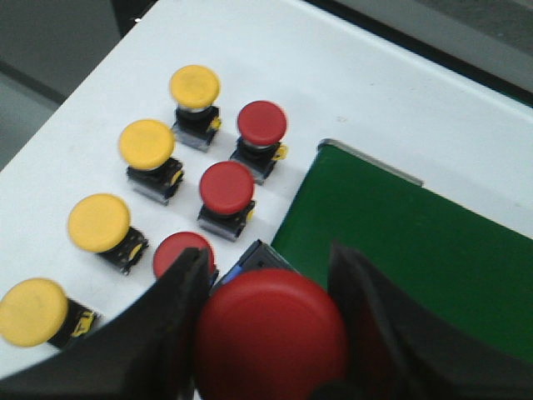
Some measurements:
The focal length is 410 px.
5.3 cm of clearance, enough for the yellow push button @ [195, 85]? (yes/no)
Yes

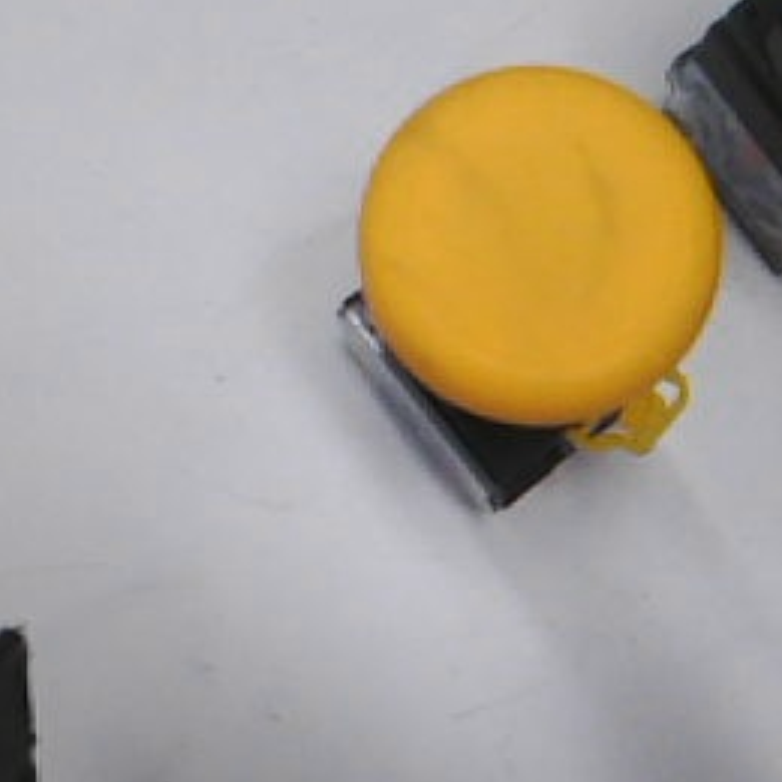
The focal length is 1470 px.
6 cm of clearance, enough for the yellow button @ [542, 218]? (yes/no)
Yes

